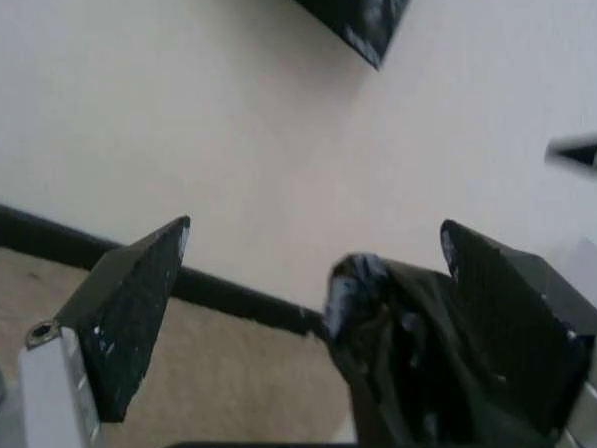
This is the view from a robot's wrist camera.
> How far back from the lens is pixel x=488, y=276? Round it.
Maybe 10 centimeters.
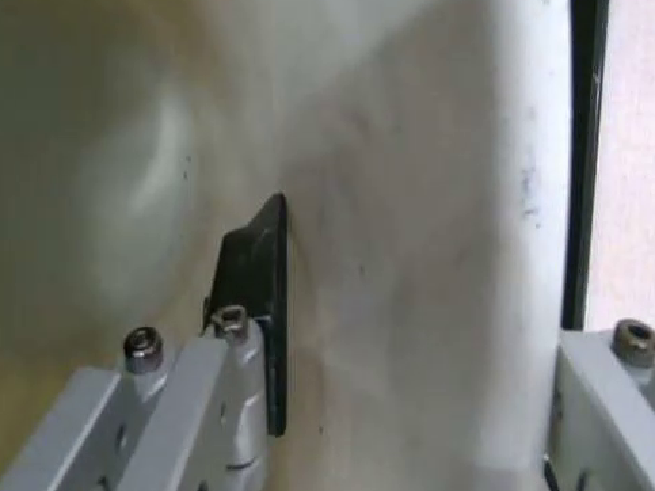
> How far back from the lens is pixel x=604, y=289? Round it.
Maybe 36 centimeters.
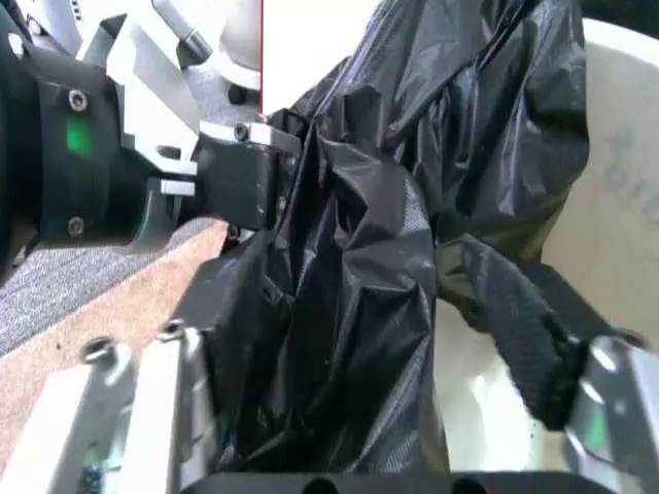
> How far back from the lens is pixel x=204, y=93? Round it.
Maybe 114 centimeters.
